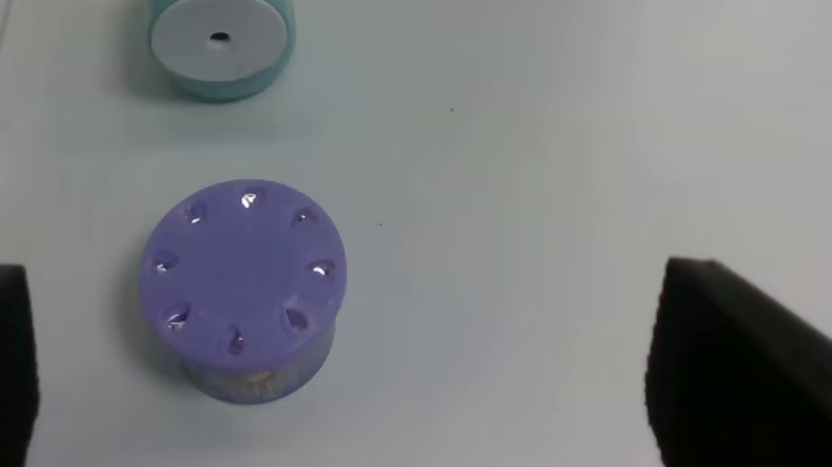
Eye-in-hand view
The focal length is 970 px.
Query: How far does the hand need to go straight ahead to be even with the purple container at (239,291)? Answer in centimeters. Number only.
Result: 19.4
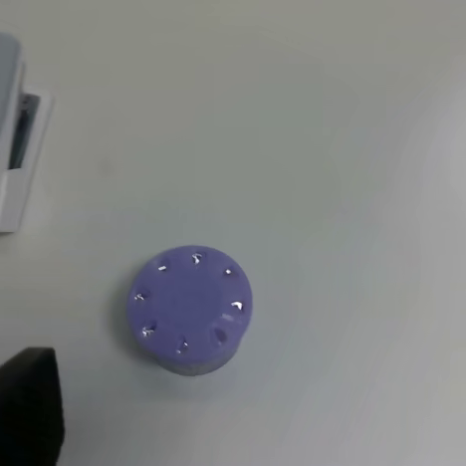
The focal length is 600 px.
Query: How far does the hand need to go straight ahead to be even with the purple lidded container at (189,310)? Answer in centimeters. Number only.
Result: 21.8
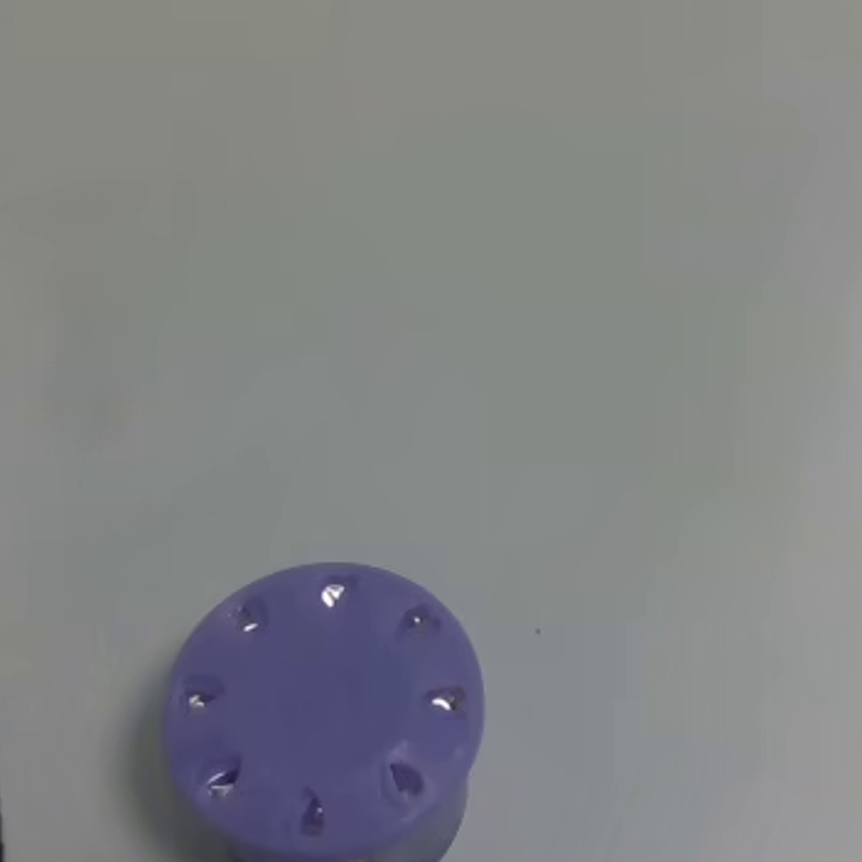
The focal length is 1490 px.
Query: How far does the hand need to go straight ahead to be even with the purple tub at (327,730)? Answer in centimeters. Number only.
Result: 19.5
